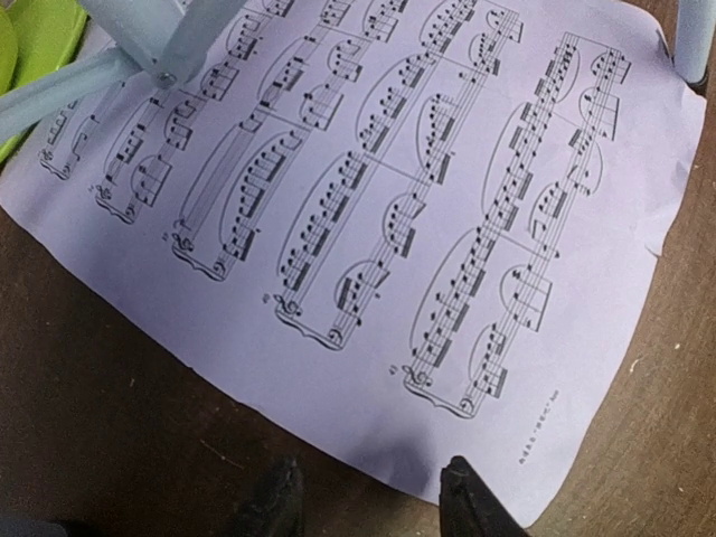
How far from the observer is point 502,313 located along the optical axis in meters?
0.114

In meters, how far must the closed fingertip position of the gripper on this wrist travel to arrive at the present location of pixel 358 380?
0.031

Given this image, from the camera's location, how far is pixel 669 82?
4.60 inches

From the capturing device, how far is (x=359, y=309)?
11.8 cm

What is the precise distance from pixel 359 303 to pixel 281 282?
0.026 meters

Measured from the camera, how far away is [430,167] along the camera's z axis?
0.120m

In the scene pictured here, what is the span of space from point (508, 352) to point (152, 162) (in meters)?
0.149

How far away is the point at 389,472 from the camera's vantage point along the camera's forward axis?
0.112 m

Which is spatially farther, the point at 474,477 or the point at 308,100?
the point at 308,100

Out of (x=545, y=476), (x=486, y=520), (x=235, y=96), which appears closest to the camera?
(x=486, y=520)

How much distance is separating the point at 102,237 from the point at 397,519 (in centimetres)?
15.5

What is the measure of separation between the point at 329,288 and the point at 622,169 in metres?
0.117

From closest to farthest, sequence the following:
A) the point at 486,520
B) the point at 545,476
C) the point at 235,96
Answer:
1. the point at 486,520
2. the point at 545,476
3. the point at 235,96

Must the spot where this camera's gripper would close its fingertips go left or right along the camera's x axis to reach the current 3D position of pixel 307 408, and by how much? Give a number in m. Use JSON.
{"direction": "left", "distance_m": 0.021}

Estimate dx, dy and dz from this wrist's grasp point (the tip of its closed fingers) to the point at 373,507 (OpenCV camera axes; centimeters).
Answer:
(0.1, 2.3, 1.8)

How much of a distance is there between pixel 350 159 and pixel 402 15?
70mm

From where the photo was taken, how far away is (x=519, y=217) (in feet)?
0.383

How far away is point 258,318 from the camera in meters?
0.120

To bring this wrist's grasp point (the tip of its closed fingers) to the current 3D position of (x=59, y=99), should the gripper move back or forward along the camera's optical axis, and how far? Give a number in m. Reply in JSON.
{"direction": "back", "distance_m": 0.023}

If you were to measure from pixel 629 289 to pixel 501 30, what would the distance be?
112mm

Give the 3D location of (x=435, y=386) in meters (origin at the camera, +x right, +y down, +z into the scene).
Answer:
(0.021, 0.033, 0.114)

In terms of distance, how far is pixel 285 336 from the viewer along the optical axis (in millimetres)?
119

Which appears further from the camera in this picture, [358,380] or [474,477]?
[358,380]

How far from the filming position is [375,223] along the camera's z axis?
0.393 feet

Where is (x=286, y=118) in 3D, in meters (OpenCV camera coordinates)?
(-0.029, -0.059, 0.126)

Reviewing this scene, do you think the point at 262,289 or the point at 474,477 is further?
the point at 262,289

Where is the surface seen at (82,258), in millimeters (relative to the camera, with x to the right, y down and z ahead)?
(-120, -9, 127)
